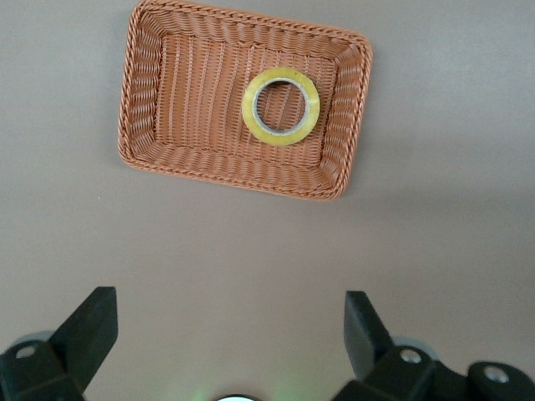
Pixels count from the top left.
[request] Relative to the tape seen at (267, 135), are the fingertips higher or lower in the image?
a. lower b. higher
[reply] a. lower
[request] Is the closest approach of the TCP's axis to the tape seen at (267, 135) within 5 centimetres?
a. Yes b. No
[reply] b. No
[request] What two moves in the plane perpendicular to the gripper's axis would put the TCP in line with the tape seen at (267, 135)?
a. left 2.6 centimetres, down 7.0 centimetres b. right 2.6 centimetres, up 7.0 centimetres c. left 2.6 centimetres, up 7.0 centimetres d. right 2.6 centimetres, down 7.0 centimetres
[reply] b. right 2.6 centimetres, up 7.0 centimetres
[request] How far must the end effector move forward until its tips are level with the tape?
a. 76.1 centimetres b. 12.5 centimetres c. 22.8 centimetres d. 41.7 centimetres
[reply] d. 41.7 centimetres
